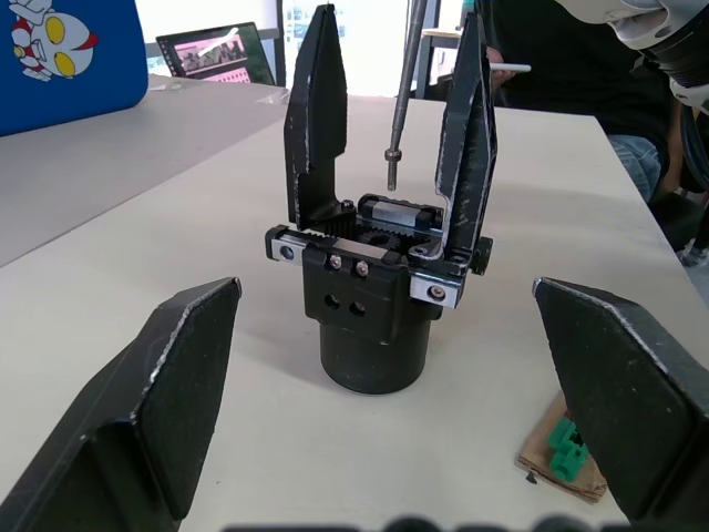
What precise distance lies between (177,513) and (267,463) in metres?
0.087

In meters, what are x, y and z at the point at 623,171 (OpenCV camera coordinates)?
(0.259, -0.084, 0.413)

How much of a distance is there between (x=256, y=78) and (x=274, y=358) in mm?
1033

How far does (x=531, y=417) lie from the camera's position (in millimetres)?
171

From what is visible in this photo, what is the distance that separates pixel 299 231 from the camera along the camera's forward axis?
0.560 ft

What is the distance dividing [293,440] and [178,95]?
0.641 meters

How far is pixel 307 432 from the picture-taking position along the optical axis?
162mm

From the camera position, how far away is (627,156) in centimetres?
86.6

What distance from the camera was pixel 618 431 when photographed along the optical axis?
71 millimetres

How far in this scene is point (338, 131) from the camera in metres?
0.164

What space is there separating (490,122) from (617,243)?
21.8 centimetres

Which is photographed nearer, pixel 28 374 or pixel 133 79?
pixel 28 374

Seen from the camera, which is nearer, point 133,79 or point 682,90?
point 682,90

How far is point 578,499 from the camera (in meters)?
0.143

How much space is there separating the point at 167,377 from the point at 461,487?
0.118m

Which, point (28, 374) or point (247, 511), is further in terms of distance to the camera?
point (28, 374)

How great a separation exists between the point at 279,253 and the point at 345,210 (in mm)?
33

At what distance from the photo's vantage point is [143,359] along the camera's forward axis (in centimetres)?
6.6

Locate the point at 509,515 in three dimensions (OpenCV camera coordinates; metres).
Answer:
(0.050, 0.082, 0.137)

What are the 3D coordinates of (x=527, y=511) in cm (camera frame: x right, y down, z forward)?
(5.6, 8.1, 13.8)

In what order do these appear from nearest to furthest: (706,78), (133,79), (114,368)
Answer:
1. (114,368)
2. (706,78)
3. (133,79)

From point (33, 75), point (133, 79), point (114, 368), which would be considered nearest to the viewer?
point (114, 368)

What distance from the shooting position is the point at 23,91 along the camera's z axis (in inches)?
18.31
